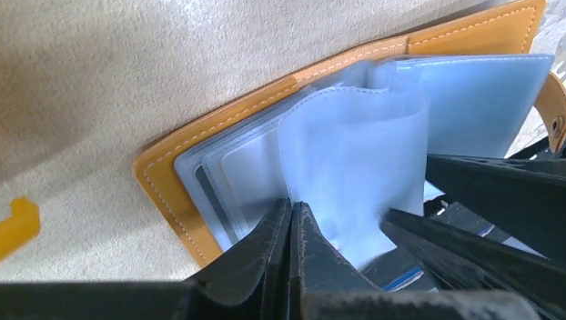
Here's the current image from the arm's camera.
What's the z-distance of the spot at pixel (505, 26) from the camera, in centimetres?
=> Approximately 14.0 centimetres.
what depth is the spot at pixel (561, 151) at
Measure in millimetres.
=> I'd estimate 295 millimetres.
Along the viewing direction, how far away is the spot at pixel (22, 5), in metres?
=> I'd say 0.086 metres.
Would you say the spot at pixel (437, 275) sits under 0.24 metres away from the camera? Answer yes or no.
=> yes
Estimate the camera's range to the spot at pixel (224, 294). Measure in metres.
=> Roughly 0.069 metres.
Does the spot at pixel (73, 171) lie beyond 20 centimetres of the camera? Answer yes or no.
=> no
